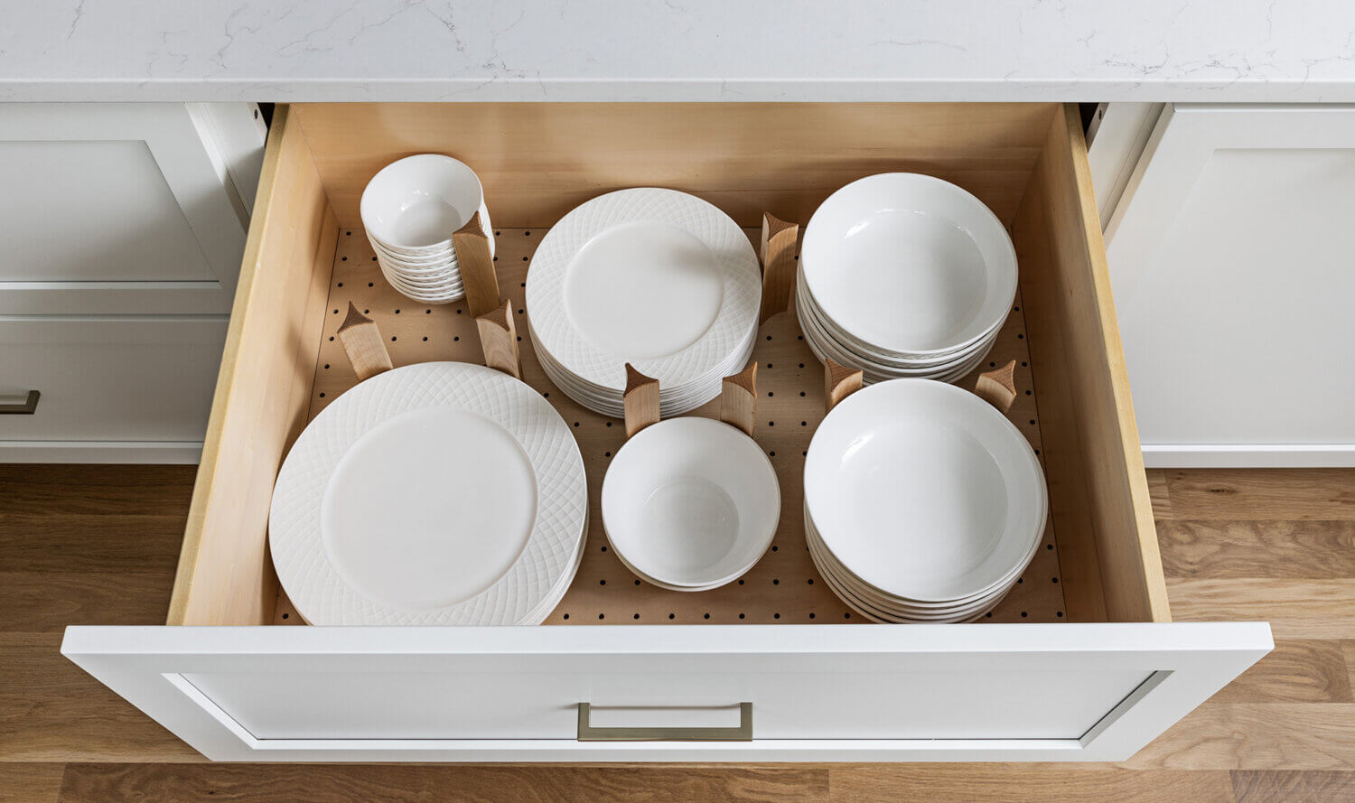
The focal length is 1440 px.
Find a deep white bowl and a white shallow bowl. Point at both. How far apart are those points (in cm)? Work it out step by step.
Deep white bowl: pixel (908, 266), depth: about 136.3 cm
White shallow bowl: pixel (924, 490), depth: about 126.8 cm
Difference across the image: about 20.7 cm
Depth difference = 136.3 - 126.8 = 9.5 cm
Distance = sqrt(difference across the image^2 + depth difference^2) = sqrt(20.7^2 + 9.5^2) = 22.8 cm
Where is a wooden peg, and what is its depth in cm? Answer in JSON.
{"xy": [777, 266], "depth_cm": 133.1}
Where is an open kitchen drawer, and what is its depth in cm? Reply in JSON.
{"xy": [623, 624], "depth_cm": 122.5}
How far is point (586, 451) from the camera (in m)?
1.330
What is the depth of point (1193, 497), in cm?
178.3
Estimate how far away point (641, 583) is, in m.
1.275
